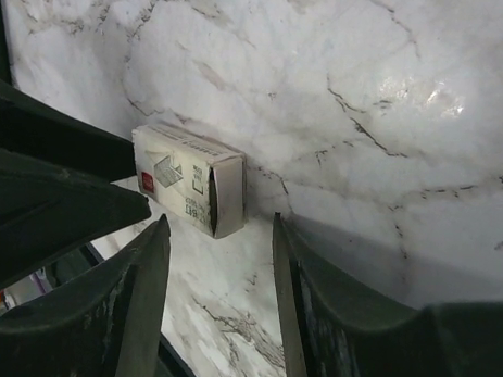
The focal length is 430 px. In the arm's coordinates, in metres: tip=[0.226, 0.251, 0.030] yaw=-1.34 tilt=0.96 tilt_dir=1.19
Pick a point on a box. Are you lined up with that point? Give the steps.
Box: at (190, 174)
Where the gripper would land if it went straight down: (259, 214)
Offset right in the picture ≈ -0.018 m
Offset up in the picture ≈ 0.016 m
Picture right, in the arm's axes = (cos(yaw), sin(yaw)) = (cos(-1.34), sin(-1.34)) = (0.229, -0.973)
Picture up, in the arm's axes = (-sin(yaw), cos(yaw)) = (0.973, 0.229)
Move = offset right * picture right + offset up * picture up = -0.018 * (0.229, -0.973) + 0.016 * (0.973, 0.229) = (0.011, 0.021) m
Target = tip + move = (0.226, 0.251) + (0.011, 0.021) = (0.237, 0.272) m
Length of the move = sqrt(0.011^2 + 0.021^2) = 0.024 m
Lined up (within 0.02 m)? 0.024 >= 0.02, so no
